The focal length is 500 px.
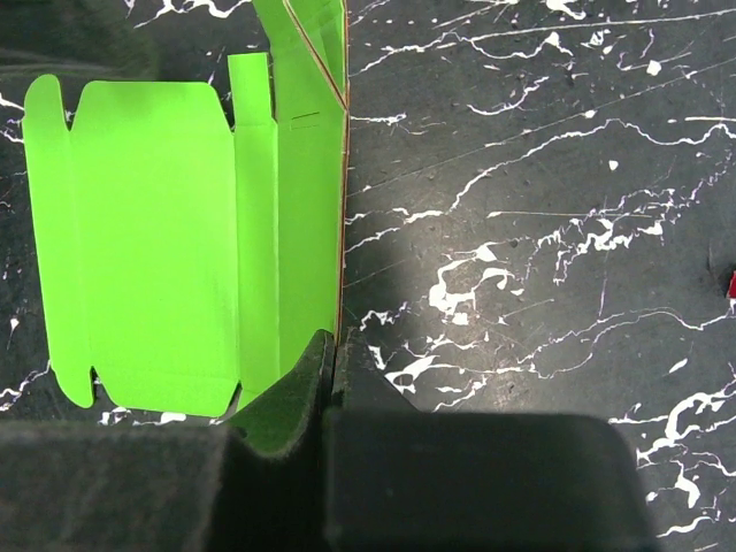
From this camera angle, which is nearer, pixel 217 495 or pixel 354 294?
pixel 217 495

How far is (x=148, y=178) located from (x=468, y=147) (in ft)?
0.503

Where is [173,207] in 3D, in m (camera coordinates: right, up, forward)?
(-0.092, 0.032, 0.235)

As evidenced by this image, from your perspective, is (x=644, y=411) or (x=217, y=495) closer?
(x=217, y=495)

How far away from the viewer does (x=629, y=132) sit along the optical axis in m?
0.238

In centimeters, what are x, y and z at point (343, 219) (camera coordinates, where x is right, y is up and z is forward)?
(-1.2, 2.8, 24.7)

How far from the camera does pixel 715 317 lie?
0.239 metres

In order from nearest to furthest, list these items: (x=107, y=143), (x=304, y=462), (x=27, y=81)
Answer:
(x=304, y=462), (x=107, y=143), (x=27, y=81)

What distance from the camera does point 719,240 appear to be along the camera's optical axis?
237 millimetres

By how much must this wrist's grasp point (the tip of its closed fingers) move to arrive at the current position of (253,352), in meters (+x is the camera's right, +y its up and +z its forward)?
(-0.047, -0.018, 0.092)

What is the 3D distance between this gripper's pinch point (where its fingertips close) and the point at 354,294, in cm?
10.0

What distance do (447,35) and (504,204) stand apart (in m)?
0.086

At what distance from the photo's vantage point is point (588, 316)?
243 millimetres

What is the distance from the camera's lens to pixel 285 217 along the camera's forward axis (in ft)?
0.746

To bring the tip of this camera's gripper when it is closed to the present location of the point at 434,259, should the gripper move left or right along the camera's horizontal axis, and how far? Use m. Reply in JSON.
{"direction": "right", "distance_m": 0.041}

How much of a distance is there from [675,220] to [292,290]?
185 mm

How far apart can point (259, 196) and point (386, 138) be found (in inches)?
2.69

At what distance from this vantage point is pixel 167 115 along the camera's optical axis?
23.2 centimetres

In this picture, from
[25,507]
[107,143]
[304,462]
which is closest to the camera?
[25,507]

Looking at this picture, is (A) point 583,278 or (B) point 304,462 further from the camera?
(A) point 583,278

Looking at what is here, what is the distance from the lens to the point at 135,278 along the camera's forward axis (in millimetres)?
246

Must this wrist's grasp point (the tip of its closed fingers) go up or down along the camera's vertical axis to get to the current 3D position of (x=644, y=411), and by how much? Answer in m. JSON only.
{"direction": "down", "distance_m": 0.047}

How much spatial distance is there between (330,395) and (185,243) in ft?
0.550

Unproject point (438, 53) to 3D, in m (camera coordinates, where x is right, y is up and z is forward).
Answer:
(0.034, 0.108, 0.242)

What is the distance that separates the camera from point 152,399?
256 mm

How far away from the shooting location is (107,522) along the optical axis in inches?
1.14

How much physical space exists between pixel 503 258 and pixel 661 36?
128mm
